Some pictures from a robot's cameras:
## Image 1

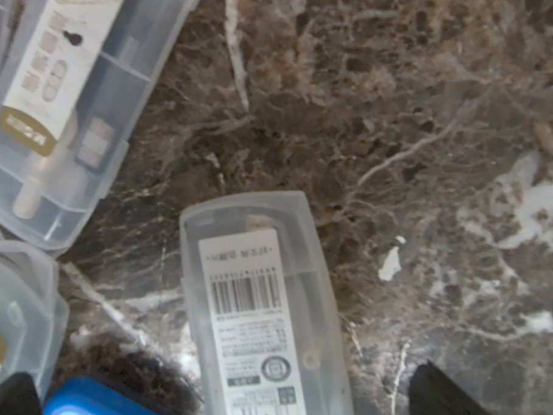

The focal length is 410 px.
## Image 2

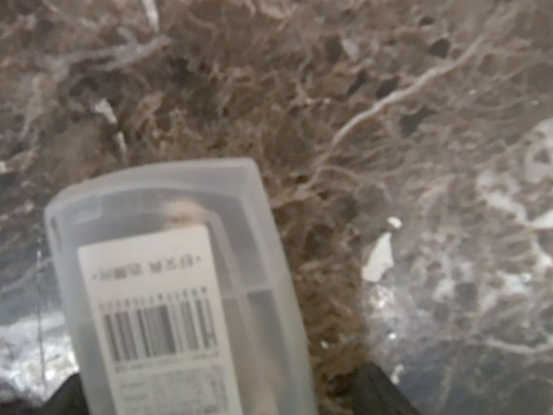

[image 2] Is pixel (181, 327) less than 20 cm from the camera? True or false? true
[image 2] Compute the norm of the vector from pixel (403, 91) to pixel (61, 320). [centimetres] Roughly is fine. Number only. 9
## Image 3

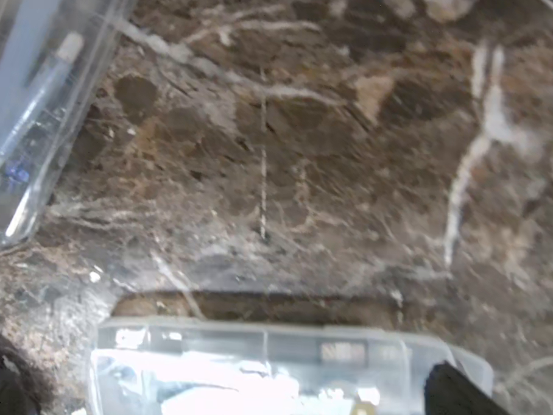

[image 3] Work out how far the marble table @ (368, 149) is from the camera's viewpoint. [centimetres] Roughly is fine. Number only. 15
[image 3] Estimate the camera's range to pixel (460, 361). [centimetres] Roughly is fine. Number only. 16
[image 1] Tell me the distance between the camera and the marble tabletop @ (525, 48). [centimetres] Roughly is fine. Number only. 13
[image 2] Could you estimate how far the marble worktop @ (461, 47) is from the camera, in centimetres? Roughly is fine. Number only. 9
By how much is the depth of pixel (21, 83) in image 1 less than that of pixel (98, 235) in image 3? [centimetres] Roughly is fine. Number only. 4
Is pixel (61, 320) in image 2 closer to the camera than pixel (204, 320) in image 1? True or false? true
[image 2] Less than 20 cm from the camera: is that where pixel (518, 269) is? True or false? true
